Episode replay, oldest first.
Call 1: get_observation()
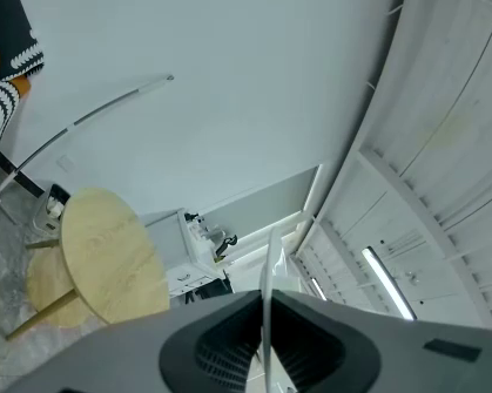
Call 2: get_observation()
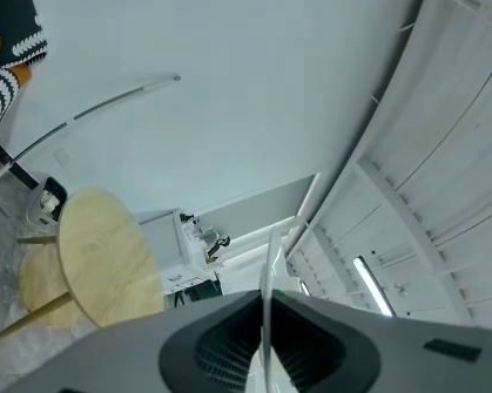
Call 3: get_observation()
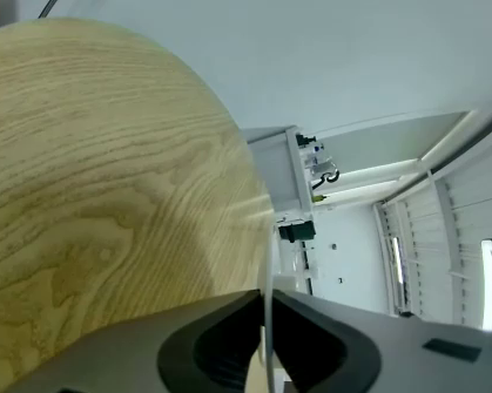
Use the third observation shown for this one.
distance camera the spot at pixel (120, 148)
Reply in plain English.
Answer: About 0.13 metres from the camera.
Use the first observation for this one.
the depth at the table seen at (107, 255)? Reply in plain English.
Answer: Looks like 0.50 metres.
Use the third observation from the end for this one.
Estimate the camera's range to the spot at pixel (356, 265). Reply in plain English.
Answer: It's 2.69 metres away.
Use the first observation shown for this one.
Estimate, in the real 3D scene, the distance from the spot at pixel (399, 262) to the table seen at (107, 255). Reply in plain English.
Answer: Estimated: 2.87 metres.
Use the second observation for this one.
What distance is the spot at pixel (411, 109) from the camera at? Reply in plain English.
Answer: Maybe 1.11 metres.
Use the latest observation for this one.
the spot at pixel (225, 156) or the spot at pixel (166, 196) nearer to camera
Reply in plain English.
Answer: The closer one is the spot at pixel (166, 196).
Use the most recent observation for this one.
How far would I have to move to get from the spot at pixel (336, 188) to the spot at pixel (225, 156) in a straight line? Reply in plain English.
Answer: Estimated: 2.69 metres.
